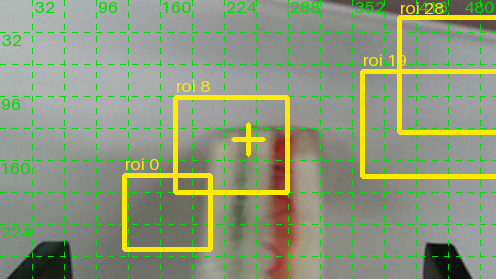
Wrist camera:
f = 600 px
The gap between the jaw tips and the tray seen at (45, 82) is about 15.6 cm.
